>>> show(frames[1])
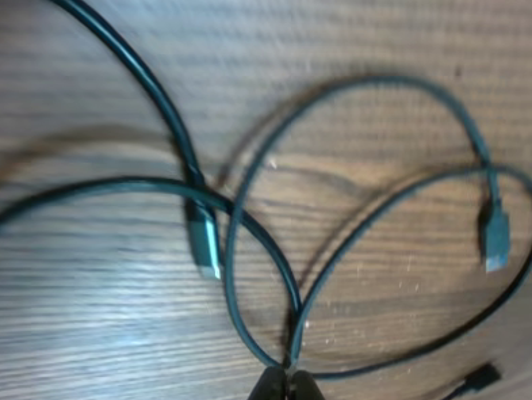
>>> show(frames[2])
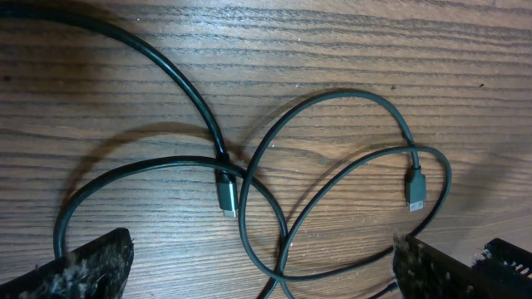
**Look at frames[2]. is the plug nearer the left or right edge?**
Right

